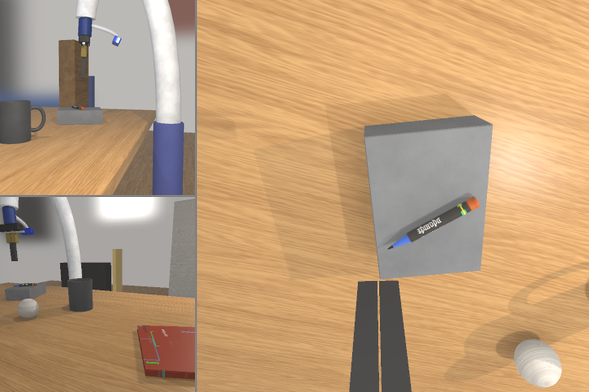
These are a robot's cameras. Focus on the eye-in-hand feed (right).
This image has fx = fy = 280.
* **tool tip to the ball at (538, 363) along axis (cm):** 12.3
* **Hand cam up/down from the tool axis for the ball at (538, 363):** down
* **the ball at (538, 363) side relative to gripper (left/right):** right
